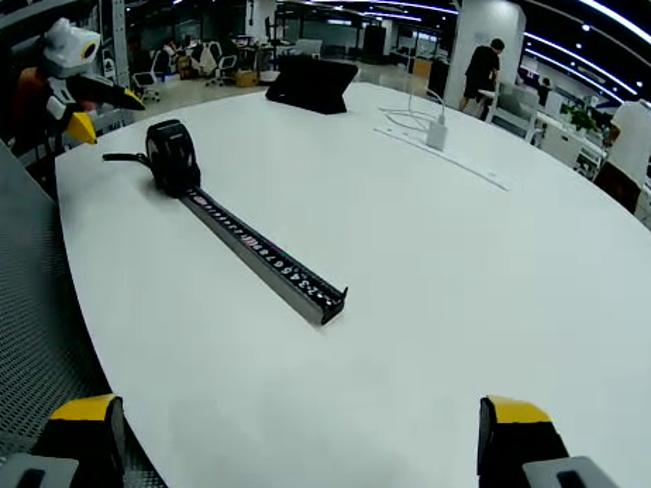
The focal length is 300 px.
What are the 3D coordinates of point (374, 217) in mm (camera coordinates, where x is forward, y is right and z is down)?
(337, 55, -30)

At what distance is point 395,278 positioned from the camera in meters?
0.265

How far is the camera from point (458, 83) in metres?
4.586

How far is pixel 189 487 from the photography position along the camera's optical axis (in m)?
0.114

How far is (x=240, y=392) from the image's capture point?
168 mm

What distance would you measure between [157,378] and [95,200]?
0.295 meters

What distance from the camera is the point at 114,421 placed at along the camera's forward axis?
2.88 inches

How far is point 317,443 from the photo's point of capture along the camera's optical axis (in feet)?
0.491

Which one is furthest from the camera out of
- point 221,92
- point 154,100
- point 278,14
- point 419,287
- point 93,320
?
point 278,14

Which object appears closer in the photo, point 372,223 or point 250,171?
point 372,223

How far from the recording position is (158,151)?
30.3 centimetres

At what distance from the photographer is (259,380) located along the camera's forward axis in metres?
0.177

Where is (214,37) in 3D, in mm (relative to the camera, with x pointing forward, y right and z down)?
(4713, -2076, -4238)

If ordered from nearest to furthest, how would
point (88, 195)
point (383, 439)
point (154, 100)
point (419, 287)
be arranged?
point (383, 439) → point (419, 287) → point (88, 195) → point (154, 100)

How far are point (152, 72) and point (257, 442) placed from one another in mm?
4651

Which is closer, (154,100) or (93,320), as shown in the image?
(93,320)

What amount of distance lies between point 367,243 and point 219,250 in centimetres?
14.4

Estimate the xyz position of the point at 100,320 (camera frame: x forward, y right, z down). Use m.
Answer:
(0.187, -0.181, 0.061)

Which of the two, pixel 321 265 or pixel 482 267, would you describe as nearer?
pixel 321 265

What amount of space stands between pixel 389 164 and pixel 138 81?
14.608 feet

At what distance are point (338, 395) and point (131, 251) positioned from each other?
0.233m

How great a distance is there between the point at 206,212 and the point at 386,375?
23.4 cm

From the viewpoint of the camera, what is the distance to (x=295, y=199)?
0.348m
